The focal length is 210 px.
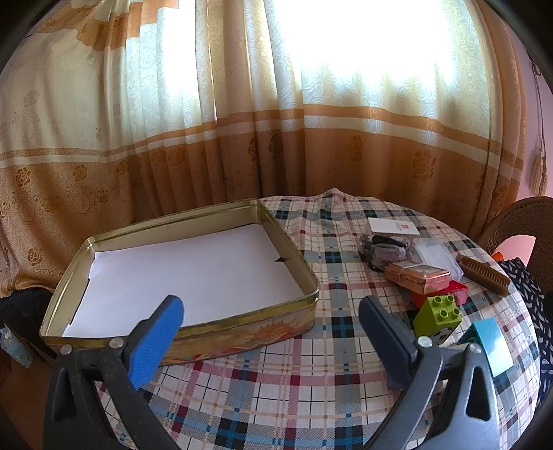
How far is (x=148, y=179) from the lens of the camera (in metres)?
0.981

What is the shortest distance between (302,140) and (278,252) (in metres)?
0.411

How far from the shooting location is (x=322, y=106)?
45.5cm

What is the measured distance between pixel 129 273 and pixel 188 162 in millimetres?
691

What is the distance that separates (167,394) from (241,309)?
0.363ft

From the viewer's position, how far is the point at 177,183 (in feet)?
2.854

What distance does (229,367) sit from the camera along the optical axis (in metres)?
0.153

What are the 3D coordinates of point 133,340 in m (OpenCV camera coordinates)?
(-0.055, 0.041, 0.064)

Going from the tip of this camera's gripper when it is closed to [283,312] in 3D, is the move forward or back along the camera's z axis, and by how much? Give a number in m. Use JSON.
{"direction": "forward", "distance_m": 0.019}

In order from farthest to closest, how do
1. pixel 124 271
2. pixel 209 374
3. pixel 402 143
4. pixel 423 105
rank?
pixel 402 143
pixel 423 105
pixel 124 271
pixel 209 374

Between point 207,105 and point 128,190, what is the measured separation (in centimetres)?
72.2

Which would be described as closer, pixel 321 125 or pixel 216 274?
pixel 216 274

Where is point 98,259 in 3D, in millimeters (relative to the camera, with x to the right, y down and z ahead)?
(-275, 35, 254)

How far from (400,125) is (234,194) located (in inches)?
22.15

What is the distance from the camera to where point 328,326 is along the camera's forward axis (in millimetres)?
182

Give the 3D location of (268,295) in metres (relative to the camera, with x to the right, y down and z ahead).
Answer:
(-0.003, 0.060, 0.212)

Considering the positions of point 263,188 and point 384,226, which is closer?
point 384,226

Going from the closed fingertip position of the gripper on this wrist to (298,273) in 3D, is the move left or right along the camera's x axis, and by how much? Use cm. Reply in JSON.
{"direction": "right", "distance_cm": 2.8}

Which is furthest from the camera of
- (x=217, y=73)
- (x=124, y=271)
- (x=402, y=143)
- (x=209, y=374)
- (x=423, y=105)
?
(x=217, y=73)

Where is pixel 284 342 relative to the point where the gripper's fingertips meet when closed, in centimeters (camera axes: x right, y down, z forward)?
(1.3, 6.0, 4.3)

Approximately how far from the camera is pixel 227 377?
0.476 ft

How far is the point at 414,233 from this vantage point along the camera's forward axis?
251mm

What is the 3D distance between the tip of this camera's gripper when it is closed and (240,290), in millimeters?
97

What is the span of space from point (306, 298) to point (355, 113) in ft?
1.672

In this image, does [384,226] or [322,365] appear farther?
[384,226]

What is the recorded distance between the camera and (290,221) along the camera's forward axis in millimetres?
349

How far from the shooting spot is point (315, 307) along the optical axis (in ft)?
0.546
